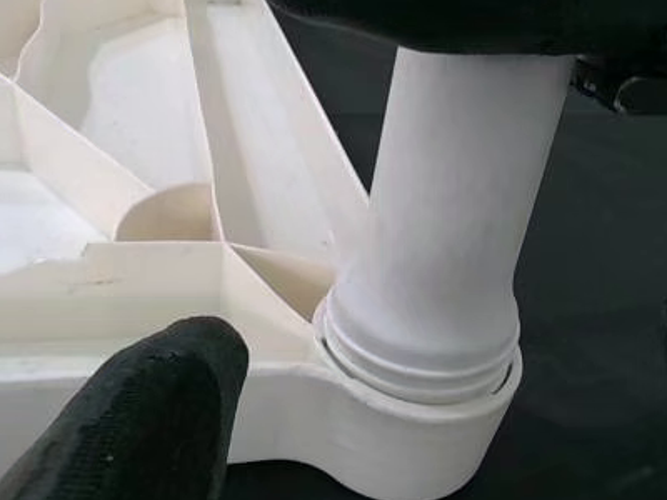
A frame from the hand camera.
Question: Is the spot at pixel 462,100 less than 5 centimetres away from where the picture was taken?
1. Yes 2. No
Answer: 2.

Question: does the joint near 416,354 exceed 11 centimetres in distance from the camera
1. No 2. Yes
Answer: 2.

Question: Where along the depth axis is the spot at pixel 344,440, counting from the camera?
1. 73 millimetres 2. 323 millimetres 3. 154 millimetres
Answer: 3.

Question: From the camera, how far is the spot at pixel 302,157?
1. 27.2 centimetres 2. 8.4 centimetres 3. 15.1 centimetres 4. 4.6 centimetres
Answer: 1.

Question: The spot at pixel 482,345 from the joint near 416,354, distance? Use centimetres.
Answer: 1.5 centimetres

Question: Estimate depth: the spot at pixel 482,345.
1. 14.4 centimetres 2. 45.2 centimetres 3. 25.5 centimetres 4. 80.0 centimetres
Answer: 1.

